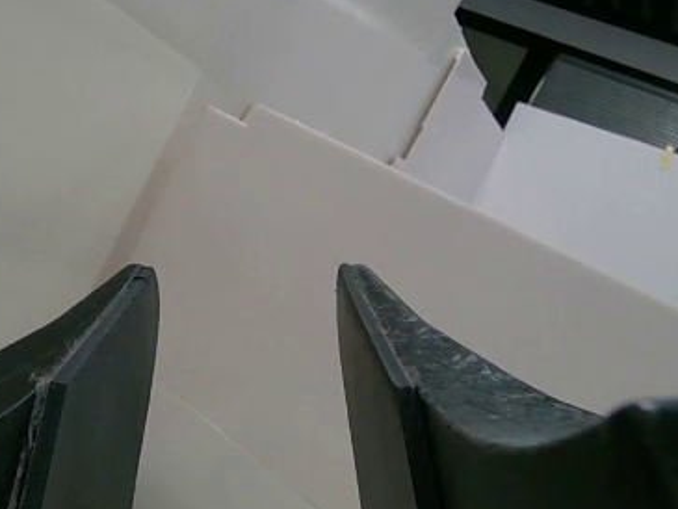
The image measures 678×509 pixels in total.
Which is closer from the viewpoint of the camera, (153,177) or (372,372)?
(372,372)

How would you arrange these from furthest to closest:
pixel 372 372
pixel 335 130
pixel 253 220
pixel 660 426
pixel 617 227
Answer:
pixel 617 227 > pixel 335 130 > pixel 253 220 > pixel 372 372 > pixel 660 426

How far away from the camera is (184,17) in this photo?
3.025ft

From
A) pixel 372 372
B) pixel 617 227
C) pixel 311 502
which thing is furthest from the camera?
pixel 617 227

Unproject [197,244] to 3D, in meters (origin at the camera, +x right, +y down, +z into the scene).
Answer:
(-0.194, -0.014, 0.988)

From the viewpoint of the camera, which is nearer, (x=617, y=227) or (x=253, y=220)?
(x=253, y=220)

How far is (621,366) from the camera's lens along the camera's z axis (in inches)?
30.82

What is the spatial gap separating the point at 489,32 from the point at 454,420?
432.9 cm

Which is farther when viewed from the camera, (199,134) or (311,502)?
(199,134)

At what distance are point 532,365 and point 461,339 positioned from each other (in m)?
0.080

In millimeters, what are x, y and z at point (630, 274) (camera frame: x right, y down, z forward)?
(769, 48, 2006)

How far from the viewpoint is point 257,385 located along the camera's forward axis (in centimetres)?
92.5

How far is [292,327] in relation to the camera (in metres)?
0.921

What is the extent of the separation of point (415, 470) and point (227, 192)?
0.929m

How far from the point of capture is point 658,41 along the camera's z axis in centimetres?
374.4

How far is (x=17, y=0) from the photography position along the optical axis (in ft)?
2.319

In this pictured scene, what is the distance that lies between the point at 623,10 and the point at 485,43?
0.760 metres

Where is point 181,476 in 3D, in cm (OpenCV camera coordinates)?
(-20.4, 28.4, 94.2)

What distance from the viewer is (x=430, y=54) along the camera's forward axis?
5.235ft

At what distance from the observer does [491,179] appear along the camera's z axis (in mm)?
2222

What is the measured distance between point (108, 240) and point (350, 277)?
0.921 meters

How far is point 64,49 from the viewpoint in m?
0.784

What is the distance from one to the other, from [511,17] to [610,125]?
0.804 m
